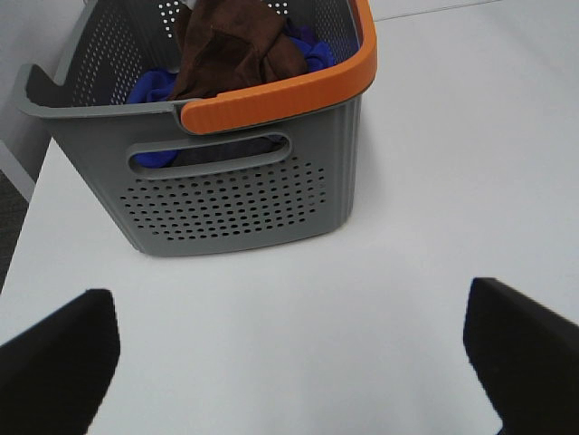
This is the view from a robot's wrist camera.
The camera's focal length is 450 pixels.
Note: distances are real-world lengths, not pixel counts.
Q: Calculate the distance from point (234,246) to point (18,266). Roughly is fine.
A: Approximately 0.23 metres
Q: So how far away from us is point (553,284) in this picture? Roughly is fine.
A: Approximately 0.39 metres
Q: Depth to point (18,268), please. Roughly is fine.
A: Approximately 0.46 metres
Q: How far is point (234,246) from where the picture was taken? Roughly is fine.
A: Approximately 0.43 metres
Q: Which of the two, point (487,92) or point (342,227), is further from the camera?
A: Point (487,92)
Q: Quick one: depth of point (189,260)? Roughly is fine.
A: Approximately 0.44 metres
